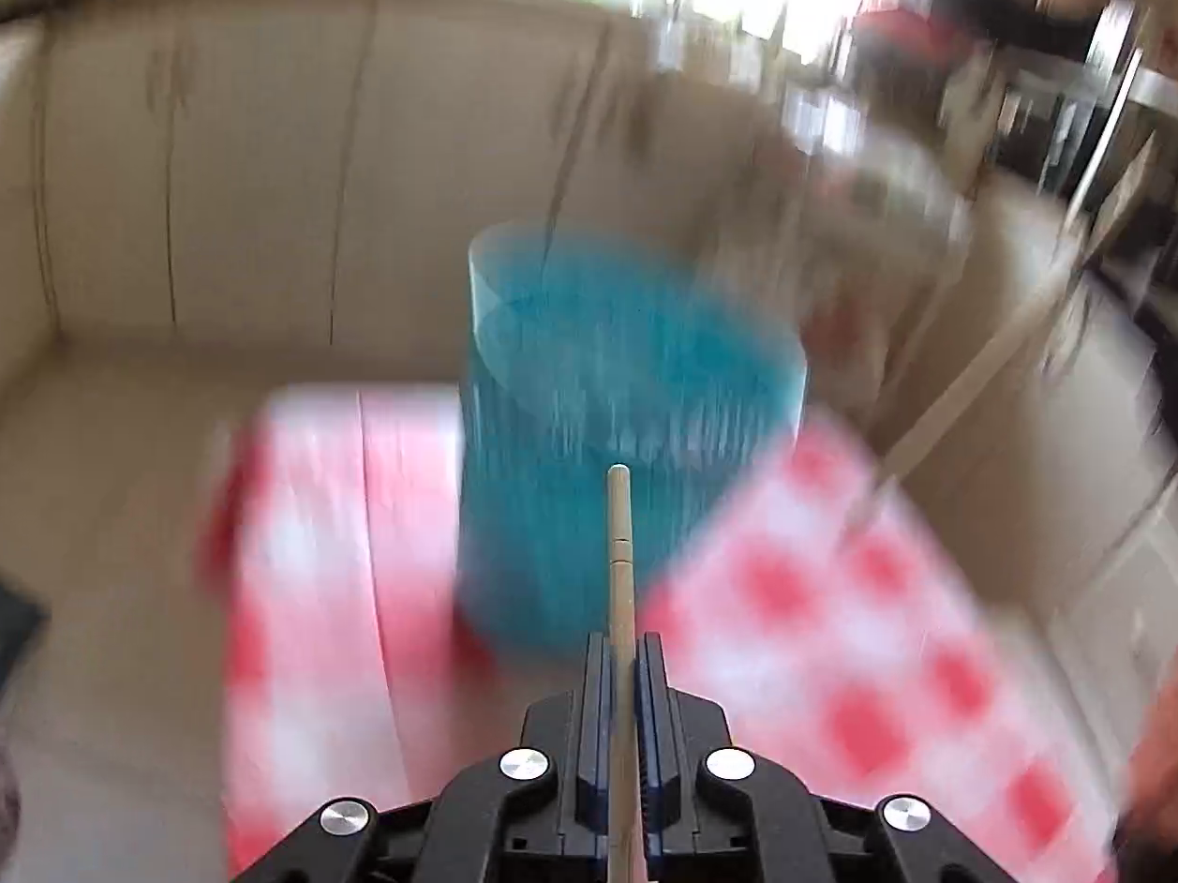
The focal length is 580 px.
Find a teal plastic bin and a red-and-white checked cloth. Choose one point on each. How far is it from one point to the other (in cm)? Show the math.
Teal plastic bin: pixel (599, 358), depth ≈ 26.3 cm
Red-and-white checked cloth: pixel (843, 650), depth ≈ 34.9 cm
Offset in the image plane ≈ 22.7 cm
Depth offset = 34.9 − 26.3 = 8.6 cm
Distance = √(offset in the image plane² + depth offset²) = √(22.7² + 8.6²) = 24.3 cm
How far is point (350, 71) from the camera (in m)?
0.648
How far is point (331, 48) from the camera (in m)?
0.609
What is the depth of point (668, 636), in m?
0.321
